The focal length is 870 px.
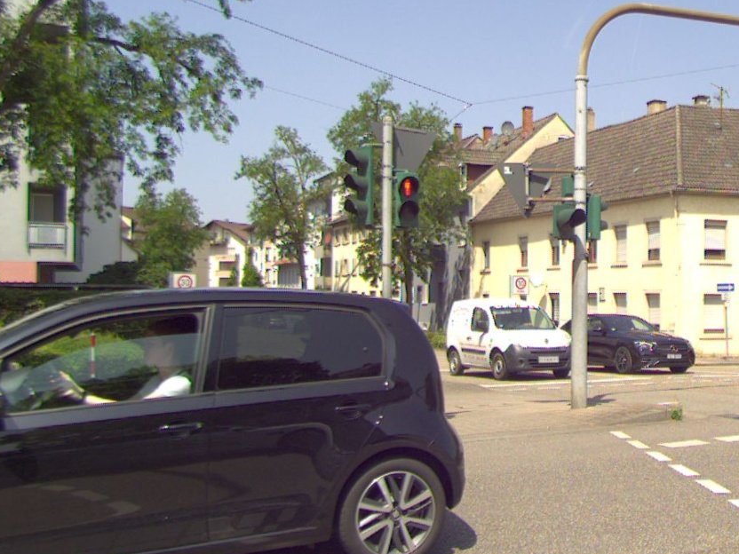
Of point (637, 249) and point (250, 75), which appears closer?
point (250, 75)

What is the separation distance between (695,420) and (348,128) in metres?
40.7

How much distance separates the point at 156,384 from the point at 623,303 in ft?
110

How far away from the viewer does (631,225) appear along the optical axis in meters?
35.4

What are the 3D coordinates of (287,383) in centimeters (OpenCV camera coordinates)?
(-44, 58, 515)

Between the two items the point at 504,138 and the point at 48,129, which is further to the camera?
the point at 504,138

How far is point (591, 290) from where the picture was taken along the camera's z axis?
38790 millimetres

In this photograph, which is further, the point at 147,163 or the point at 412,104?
the point at 412,104

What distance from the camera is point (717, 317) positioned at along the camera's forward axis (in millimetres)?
32945

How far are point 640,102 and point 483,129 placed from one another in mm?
21059

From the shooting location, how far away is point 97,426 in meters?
4.34

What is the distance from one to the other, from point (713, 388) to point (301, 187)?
62.7 m

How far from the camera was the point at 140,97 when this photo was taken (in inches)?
948

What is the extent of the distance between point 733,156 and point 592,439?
29.8 meters

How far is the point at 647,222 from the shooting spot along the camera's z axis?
1359 inches

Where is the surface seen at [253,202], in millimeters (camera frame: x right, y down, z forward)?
(-8482, -5508, 71078)

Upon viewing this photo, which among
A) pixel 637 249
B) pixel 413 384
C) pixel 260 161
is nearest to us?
pixel 413 384

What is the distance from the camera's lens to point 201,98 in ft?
80.5

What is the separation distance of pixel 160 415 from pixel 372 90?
4489 centimetres

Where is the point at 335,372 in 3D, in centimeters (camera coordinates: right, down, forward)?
(-16, 49, 485)

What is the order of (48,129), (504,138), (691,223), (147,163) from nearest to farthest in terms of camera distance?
(48,129)
(147,163)
(691,223)
(504,138)

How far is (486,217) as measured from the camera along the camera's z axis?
164 ft

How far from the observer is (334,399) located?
4690mm
